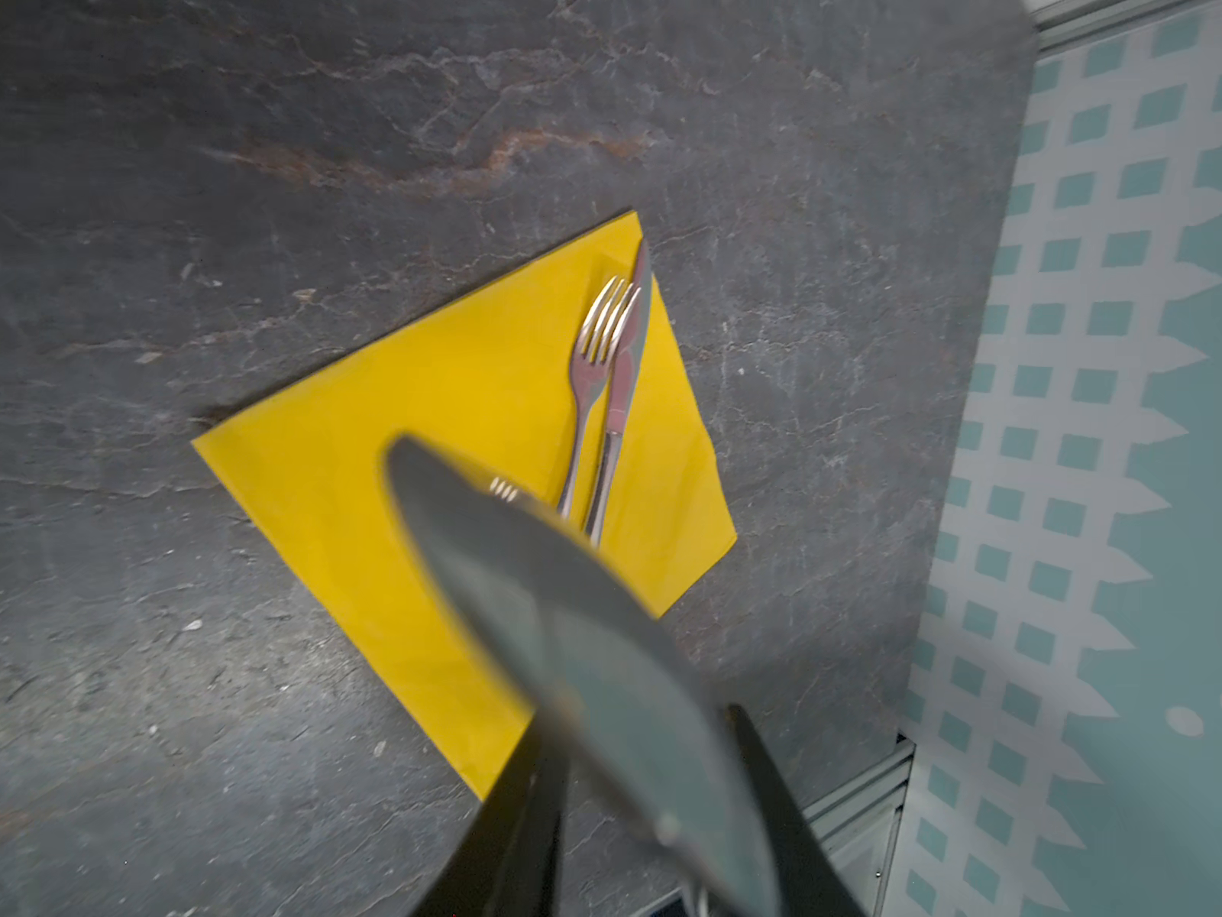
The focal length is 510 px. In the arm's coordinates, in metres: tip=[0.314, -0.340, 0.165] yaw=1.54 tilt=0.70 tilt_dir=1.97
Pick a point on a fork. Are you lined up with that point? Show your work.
Fork: at (587, 380)
Going straight down, the gripper lands at: (407, 513)
Offset right in the picture ~ 0.087 m
Offset up in the picture ~ 0.047 m
Picture right, in the arm's axes = (cos(yaw), sin(yaw)) = (cos(1.54), sin(1.54)) = (0.031, 1.000)
Picture up, in the arm's axes = (-sin(yaw), cos(yaw)) = (-1.000, 0.031)
Move = offset right * picture right + offset up * picture up = 0.087 * (0.031, 1.000) + 0.047 * (-1.000, 0.031) = (-0.044, 0.088) m
Goal = tip + move = (0.314, -0.340) + (-0.044, 0.088) = (0.270, -0.252) m
Length of the move = sqrt((-0.044)**2 + 0.088**2) = 0.098 m
Lined up (within 0.02 m)? 0.098 >= 0.02, so no
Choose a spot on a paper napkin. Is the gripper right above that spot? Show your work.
Paper napkin: at (337, 491)
Going straight down, the gripper lands at: (407, 513)
Offset right in the picture ~ -0.024 m
Offset up in the picture ~ 0.013 m
Picture right, in the arm's axes = (cos(yaw), sin(yaw)) = (cos(1.54), sin(1.54)) = (0.031, 1.000)
Picture up, in the arm's axes = (-sin(yaw), cos(yaw)) = (-1.000, 0.031)
Move = offset right * picture right + offset up * picture up = -0.024 * (0.031, 1.000) + 0.013 * (-1.000, 0.031) = (-0.014, -0.024) m
Goal = tip + move = (0.314, -0.340) + (-0.014, -0.024) = (0.300, -0.364) m
Length of the move = sqrt((-0.014)**2 + (-0.024)**2) = 0.028 m
Lined up (within 0.02 m)? 0.028 >= 0.02, so no
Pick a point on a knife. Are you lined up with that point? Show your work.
Knife: at (628, 350)
Going straight down, the gripper lands at: (407, 513)
Offset right in the picture ~ 0.110 m
Offset up in the picture ~ 0.060 m
Picture right, in the arm's axes = (cos(yaw), sin(yaw)) = (cos(1.54), sin(1.54)) = (0.031, 1.000)
Picture up, in the arm's axes = (-sin(yaw), cos(yaw)) = (-1.000, 0.031)
Move = offset right * picture right + offset up * picture up = 0.110 * (0.031, 1.000) + 0.060 * (-1.000, 0.031) = (-0.057, 0.112) m
Goal = tip + move = (0.314, -0.340) + (-0.057, 0.112) = (0.257, -0.228) m
Length of the move = sqrt((-0.057)**2 + 0.112**2) = 0.126 m
Lined up (within 0.02 m)? 0.126 >= 0.02, so no
